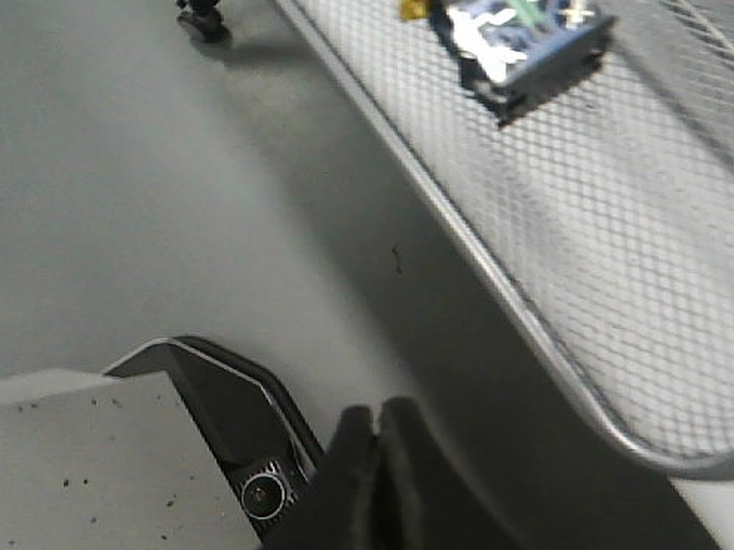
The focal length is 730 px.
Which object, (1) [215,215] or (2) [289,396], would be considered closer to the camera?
(2) [289,396]

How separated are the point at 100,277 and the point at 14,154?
26.5cm

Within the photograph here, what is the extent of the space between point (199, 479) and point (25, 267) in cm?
53.5

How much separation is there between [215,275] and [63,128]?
1.188 feet

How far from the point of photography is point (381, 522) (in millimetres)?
91

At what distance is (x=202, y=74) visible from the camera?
3.766 feet

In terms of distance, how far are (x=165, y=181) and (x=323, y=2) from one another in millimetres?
829

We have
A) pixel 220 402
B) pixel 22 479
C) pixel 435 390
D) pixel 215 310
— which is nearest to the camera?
pixel 22 479

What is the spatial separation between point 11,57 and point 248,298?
59.4cm

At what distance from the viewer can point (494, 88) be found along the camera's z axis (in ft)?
0.580

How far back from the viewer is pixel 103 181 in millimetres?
1120

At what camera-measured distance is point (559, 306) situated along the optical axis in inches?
10.68

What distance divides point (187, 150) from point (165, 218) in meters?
0.113

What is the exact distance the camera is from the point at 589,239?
0.275 metres

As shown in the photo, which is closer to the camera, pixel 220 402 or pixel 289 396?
pixel 220 402

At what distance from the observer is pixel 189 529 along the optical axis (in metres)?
0.679

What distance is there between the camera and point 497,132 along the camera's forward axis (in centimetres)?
29.4

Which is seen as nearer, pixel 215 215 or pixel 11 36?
pixel 215 215

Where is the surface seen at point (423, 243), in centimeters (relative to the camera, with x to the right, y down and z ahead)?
(8.0, -4.4, 102.8)

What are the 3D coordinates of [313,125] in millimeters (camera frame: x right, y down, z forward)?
(-81, -226, 1100)

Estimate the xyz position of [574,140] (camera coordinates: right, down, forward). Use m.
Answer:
(0.082, -0.053, 0.288)

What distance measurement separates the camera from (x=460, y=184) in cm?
29.1

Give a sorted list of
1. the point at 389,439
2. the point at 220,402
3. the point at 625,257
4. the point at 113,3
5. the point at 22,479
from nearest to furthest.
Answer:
1. the point at 389,439
2. the point at 625,257
3. the point at 22,479
4. the point at 220,402
5. the point at 113,3
